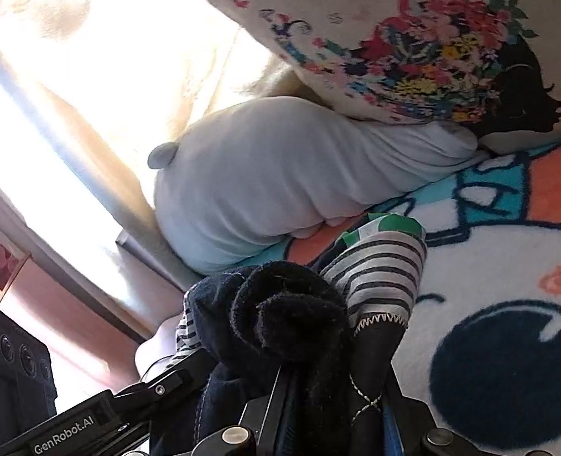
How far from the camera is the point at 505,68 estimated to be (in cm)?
17.6

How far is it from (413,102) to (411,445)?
0.821 ft

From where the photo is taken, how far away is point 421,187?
32.0 centimetres

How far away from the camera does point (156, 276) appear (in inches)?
44.59

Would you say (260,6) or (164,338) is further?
(164,338)

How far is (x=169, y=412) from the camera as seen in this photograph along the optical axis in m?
0.15

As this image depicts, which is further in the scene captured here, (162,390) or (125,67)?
(125,67)

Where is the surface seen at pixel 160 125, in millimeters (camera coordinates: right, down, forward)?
(-167, -145, 435)

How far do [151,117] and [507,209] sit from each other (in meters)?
0.43

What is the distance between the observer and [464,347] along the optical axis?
0.17m

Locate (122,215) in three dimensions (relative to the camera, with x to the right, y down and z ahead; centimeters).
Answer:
(-25.3, -2.7, 50.2)

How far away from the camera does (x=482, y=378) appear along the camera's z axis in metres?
0.15

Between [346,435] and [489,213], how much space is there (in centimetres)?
21.8

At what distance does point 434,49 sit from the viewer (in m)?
0.19

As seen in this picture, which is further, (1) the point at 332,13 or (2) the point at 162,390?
(1) the point at 332,13

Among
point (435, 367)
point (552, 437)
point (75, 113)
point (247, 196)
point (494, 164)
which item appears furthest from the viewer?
point (75, 113)

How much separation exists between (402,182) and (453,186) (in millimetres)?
52

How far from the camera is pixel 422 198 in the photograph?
306mm

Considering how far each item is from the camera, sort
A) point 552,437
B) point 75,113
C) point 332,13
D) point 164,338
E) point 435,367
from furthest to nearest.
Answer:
1. point 164,338
2. point 75,113
3. point 332,13
4. point 435,367
5. point 552,437

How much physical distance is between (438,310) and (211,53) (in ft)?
1.39

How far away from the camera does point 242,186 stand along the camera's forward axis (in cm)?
35.6

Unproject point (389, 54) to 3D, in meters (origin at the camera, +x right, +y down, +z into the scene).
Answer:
(0.072, -0.129, 0.214)

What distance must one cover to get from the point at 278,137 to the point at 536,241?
0.24 m
